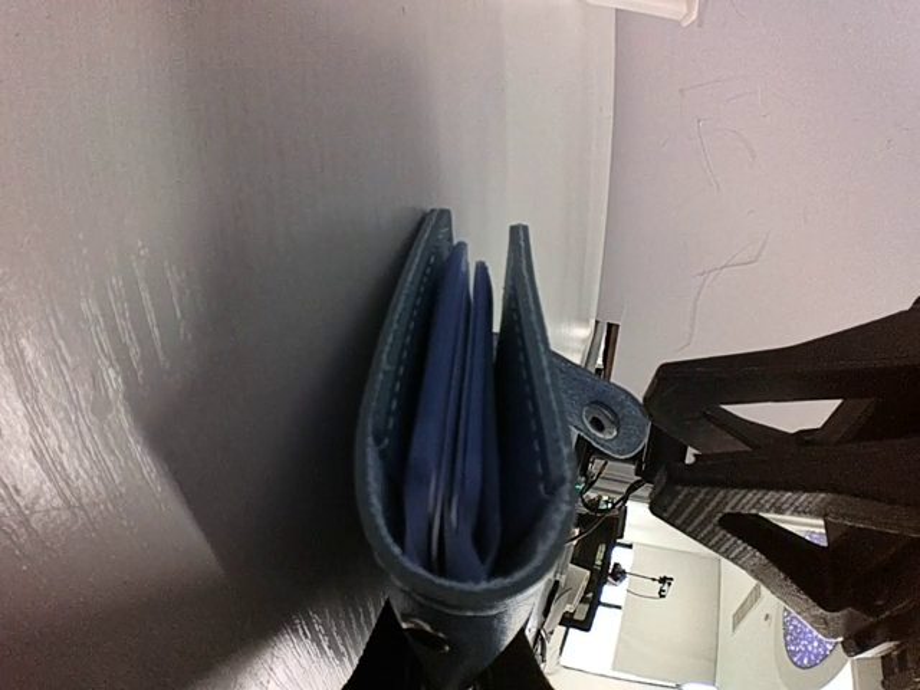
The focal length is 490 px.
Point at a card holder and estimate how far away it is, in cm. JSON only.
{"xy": [467, 523], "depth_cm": 5.3}
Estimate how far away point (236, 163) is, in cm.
4.8
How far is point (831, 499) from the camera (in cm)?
7.2
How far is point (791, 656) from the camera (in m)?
2.34
